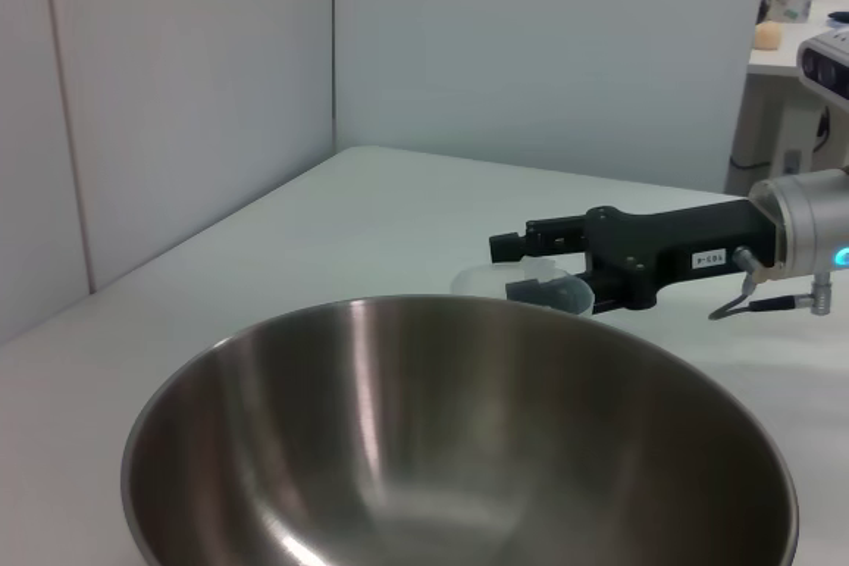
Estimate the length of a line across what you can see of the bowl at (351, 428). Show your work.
Physical size ≈ 21.6 cm
Edge pixels: (122, 471), (788, 471)
Size in pixels = 788 - 122 = 666 px
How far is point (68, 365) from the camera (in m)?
0.524
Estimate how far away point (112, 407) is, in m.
0.485
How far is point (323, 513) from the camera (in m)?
0.393
